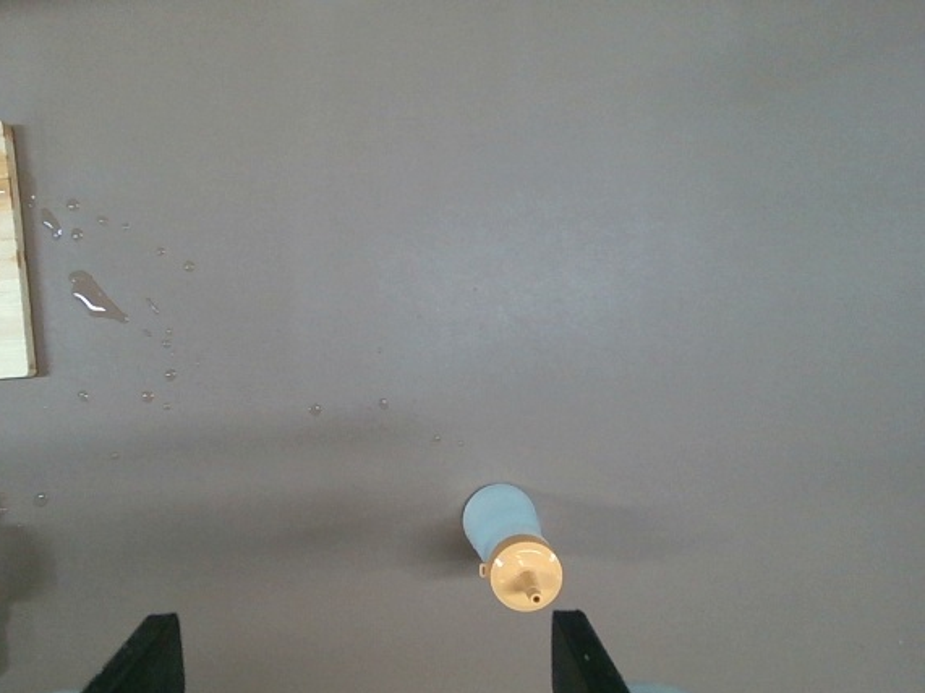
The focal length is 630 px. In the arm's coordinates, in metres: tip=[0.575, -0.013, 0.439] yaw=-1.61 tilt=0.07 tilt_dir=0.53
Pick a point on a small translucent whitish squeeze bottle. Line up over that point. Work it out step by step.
Small translucent whitish squeeze bottle: at (520, 565)
Where the gripper would land: (411, 424)
Gap right in the image: about 0.081 m
Gap up in the image: about -0.086 m
Image right, in the arm's axes = (cos(yaw), sin(yaw)) = (cos(-1.61), sin(-1.61)) = (-0.039, -0.999)
Image up, in the arm's axes = (-sin(yaw), cos(yaw)) = (0.999, -0.039)
Move = gap right * image right + gap up * image up = 0.081 * (-0.039, -0.999) + (-0.086) * (0.999, -0.039) = (-0.089, -0.078) m
Target = tip + move = (0.575, -0.013) + (-0.089, -0.078) = (0.486, -0.091) m
Distance to move = sqrt((-0.089)^2 + (-0.078)^2) = 0.118 m
Lined up before the move (within 0.02 m)? 0.118 >= 0.02, so no
